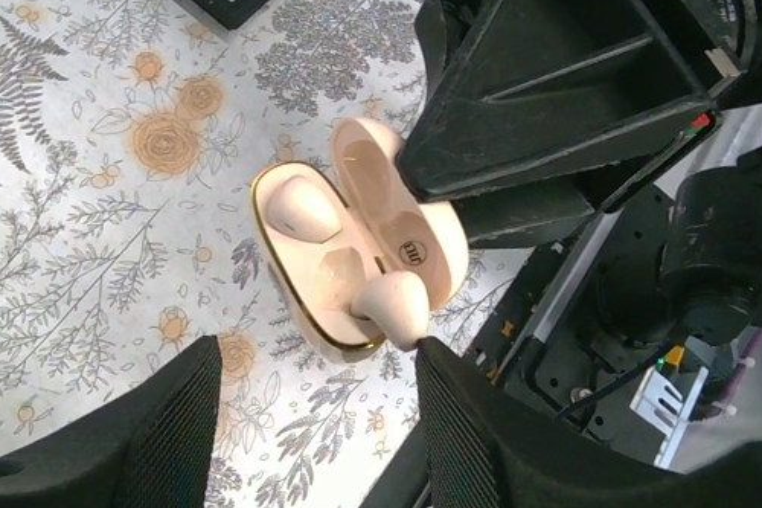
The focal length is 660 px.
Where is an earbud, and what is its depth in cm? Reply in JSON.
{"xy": [392, 301], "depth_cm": 14.8}
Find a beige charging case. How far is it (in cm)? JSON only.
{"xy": [401, 235], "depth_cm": 15.9}
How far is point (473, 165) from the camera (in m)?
0.153
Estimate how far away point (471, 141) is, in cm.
15.7
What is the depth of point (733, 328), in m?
0.360
